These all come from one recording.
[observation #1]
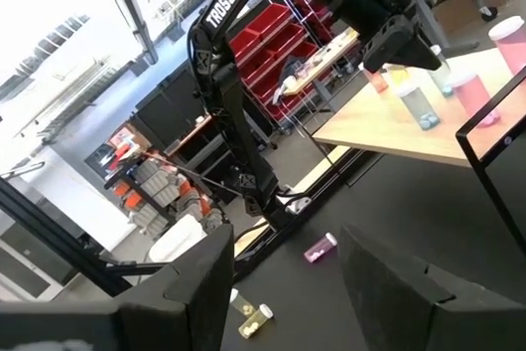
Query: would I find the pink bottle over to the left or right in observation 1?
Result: right
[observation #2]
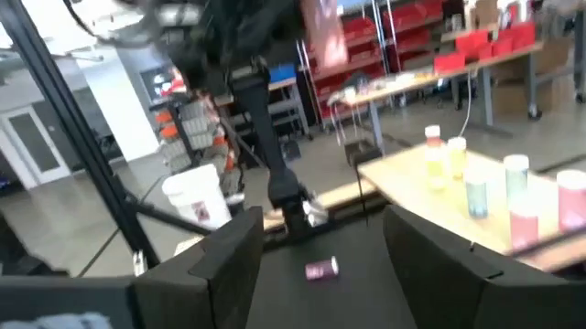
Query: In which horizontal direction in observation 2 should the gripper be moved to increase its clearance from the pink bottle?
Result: left
